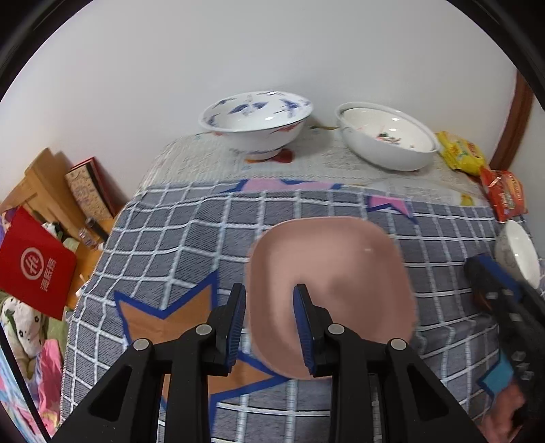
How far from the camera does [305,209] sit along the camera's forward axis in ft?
0.808

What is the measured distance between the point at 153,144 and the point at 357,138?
1.518 ft

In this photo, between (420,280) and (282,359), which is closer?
(282,359)

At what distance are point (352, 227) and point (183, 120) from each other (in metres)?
0.421

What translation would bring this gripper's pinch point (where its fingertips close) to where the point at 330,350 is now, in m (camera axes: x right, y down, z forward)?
(0.024, 0.008, -0.061)

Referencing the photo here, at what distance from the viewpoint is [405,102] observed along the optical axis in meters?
0.321

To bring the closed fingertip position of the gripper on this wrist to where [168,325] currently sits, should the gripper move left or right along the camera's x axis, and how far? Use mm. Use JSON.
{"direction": "left", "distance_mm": 94}

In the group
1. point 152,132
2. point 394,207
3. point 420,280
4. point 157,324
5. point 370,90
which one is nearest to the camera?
point 157,324

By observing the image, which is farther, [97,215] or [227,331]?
[97,215]

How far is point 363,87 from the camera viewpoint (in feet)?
1.038

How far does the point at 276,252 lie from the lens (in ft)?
0.658

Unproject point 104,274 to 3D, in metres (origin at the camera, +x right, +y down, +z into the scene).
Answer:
(-0.219, 0.050, 0.213)

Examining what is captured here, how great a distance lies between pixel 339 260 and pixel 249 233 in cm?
10.2

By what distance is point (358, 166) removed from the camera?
0.312m

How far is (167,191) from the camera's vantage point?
0.300m

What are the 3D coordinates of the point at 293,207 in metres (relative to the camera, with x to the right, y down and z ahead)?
(0.028, -0.035, 0.247)

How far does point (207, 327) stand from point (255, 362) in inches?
4.39

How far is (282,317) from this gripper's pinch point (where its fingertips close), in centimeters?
5.8

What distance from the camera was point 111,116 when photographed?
348 millimetres

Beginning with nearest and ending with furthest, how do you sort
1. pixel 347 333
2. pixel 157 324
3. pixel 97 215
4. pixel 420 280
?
pixel 347 333, pixel 157 324, pixel 420 280, pixel 97 215

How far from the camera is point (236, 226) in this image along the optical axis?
24.0 centimetres

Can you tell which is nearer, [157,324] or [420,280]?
[157,324]

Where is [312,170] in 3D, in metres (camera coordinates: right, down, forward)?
(0.066, -0.102, 0.307)

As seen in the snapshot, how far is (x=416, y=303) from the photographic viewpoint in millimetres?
175

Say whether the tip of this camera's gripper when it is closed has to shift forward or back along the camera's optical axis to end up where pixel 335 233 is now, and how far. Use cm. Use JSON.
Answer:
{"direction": "forward", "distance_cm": 6.9}

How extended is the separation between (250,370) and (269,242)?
0.120 metres

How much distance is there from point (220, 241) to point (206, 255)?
0.080ft
